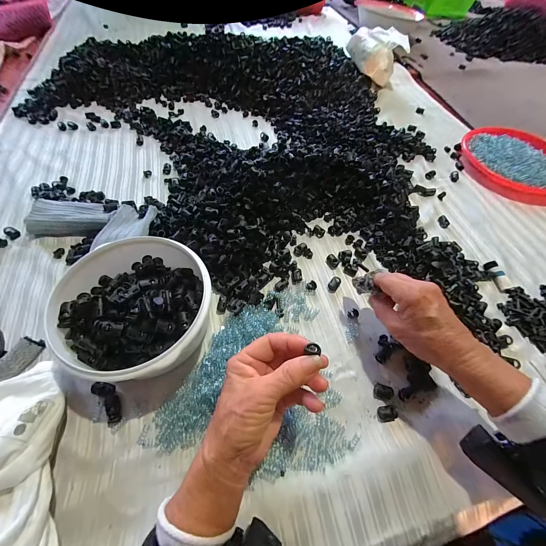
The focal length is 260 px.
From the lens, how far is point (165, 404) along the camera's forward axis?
0.287m

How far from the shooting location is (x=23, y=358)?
30.0 centimetres

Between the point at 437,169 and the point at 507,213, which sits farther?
the point at 437,169

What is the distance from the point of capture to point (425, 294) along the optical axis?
0.860ft

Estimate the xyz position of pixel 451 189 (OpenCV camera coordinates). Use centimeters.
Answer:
(34.6, -16.1, 49.9)

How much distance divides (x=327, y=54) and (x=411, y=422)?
0.830 meters

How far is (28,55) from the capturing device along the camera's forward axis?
745mm

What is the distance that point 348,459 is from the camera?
0.870 ft

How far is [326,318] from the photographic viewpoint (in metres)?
0.352

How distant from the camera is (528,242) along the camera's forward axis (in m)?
0.438

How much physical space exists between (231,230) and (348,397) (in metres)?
0.266

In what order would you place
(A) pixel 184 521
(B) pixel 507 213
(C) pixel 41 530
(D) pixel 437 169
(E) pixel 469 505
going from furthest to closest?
(D) pixel 437 169 > (B) pixel 507 213 > (E) pixel 469 505 > (C) pixel 41 530 > (A) pixel 184 521

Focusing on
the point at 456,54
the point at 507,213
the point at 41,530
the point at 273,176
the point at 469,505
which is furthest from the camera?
the point at 456,54

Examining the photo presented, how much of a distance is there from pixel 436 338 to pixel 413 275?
0.152 meters

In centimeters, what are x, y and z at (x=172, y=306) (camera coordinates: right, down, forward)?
(-10.9, 3.6, 28.0)

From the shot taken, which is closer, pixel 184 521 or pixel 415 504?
pixel 184 521

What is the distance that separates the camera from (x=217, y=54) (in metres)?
0.638

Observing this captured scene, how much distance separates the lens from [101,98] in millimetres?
610

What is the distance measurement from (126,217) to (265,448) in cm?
36.7

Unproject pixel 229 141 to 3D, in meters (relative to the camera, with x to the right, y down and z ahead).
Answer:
(-0.093, -0.277, 0.545)

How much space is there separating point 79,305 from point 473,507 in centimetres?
44.1

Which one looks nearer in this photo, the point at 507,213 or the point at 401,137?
the point at 507,213

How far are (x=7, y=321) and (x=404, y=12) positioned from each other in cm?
133.9
